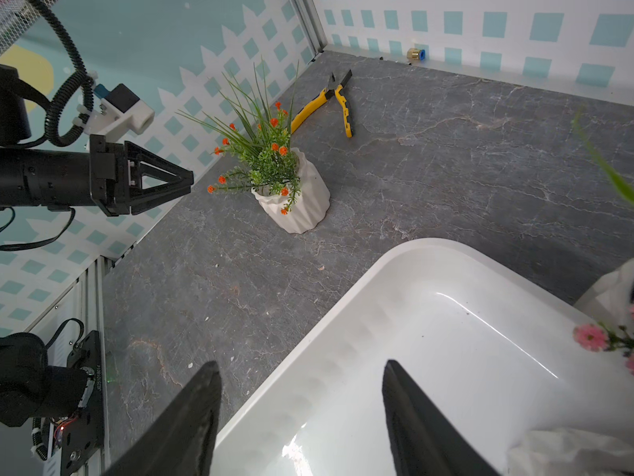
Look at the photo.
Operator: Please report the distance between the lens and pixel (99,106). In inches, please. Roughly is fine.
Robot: Roughly 12 inches from the viewpoint.
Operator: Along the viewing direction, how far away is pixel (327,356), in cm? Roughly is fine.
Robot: Close to 24 centimeters.
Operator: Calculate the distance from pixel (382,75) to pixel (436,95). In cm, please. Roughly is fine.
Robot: roughly 12 centimeters
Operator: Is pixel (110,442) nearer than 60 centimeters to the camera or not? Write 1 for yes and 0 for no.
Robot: 1
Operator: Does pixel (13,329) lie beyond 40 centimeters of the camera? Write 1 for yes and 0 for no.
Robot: 1
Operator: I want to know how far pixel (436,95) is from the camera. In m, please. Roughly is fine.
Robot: The depth is 0.40 meters.
